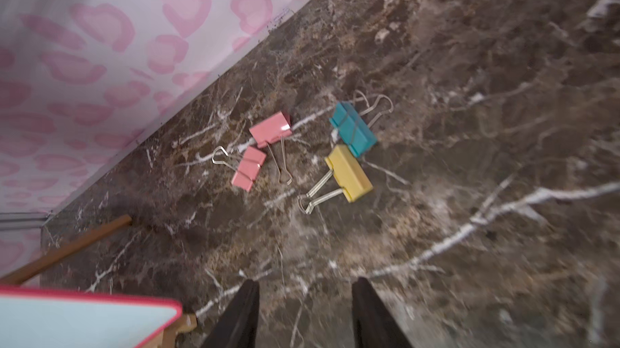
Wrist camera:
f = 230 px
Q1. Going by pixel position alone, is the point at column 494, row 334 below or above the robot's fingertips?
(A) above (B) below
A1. B

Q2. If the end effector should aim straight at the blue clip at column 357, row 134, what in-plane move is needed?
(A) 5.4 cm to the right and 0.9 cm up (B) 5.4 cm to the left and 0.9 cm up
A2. A

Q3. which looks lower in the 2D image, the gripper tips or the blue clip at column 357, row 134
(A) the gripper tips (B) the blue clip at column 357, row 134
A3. A

